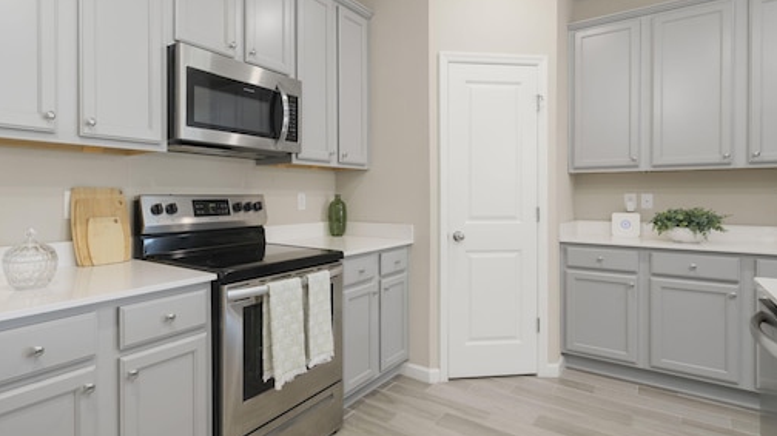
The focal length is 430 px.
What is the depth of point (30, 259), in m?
1.390
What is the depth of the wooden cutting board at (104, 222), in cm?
189.0
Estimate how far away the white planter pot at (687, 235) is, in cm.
288.7
